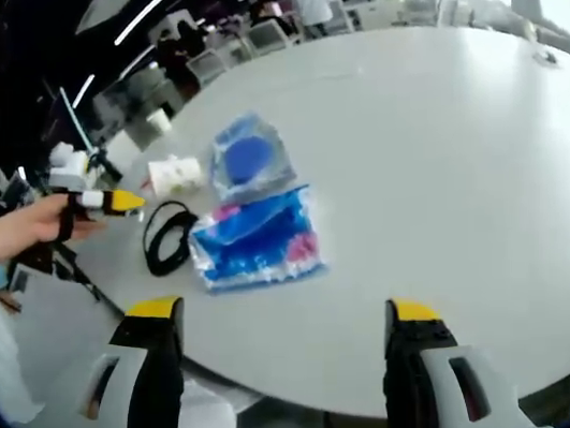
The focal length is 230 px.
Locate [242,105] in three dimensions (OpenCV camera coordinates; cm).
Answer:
(-11.4, -28.7, 54.7)

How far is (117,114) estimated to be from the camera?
356.6 cm

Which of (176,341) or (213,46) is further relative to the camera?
(213,46)

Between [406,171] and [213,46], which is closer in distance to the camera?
[406,171]

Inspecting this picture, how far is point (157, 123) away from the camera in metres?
0.68

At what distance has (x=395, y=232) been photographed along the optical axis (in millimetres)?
195

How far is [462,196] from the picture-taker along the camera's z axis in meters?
0.18

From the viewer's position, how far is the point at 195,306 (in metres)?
0.23

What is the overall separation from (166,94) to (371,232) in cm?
476.0

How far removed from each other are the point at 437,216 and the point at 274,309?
0.18 metres

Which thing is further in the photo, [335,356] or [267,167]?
[267,167]

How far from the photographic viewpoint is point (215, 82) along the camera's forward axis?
967 millimetres

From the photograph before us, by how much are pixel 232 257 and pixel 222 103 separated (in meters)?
0.58

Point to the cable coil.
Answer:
(169,235)

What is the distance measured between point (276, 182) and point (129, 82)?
537.1 centimetres

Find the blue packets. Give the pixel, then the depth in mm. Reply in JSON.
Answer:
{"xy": [254, 240], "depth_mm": 228}

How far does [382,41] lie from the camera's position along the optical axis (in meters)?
0.56

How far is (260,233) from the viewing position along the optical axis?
225mm

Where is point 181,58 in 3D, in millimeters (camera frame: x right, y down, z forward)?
(-1512, -2264, 2500)

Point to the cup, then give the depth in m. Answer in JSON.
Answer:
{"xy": [174, 174], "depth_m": 0.320}
